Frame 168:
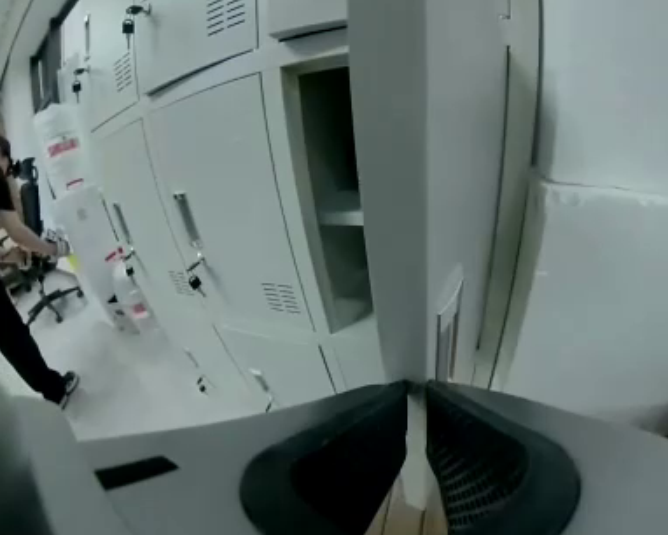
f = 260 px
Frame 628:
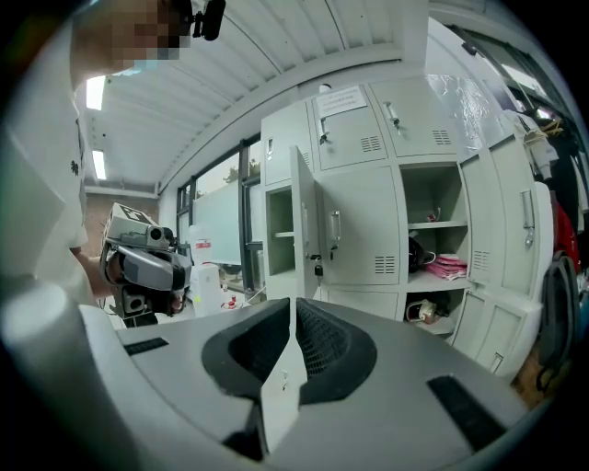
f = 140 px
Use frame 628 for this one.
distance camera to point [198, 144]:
182.6 cm
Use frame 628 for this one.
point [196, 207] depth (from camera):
254.2 cm
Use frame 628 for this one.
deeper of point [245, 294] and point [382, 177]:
point [245, 294]
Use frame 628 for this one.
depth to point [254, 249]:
171.8 cm
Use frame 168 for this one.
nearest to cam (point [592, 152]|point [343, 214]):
point [592, 152]
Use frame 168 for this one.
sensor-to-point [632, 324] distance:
17.8 cm
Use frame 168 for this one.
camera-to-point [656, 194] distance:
12.2 cm
